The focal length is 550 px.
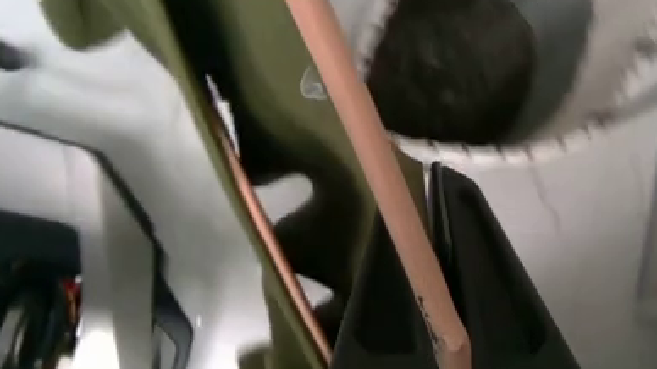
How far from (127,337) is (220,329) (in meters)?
0.288

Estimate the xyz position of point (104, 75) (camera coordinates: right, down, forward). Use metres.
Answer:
(-0.387, -0.190, 0.994)

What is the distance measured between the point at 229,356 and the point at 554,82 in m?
0.760

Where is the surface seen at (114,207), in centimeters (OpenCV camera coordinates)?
(-27.8, 3.0, 74.2)

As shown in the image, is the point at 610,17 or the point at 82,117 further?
the point at 82,117

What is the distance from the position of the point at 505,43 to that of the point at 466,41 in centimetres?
7.8

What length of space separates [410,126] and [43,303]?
2.278ft

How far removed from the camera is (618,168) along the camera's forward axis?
1218 millimetres

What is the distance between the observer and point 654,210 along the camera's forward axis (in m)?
1.237

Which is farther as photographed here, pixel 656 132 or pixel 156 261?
pixel 656 132

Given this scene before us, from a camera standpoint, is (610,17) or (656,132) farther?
(656,132)

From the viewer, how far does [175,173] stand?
101.0 cm

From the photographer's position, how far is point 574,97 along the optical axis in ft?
2.584

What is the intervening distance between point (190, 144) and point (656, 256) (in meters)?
1.061

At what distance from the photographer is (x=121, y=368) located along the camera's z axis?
2.435ft

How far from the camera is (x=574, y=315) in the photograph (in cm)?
119.0

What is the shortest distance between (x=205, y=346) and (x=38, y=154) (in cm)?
46.3

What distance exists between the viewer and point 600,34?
32.51 inches

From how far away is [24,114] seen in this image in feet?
3.153

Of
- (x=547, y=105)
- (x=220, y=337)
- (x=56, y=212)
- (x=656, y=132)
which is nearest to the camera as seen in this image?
(x=56, y=212)

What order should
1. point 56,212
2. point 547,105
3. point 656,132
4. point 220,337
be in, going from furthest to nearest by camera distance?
point 656,132
point 220,337
point 547,105
point 56,212

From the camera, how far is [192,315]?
100.5 centimetres

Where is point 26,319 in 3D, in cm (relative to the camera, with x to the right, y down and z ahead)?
(-38.8, 17.5, 73.5)
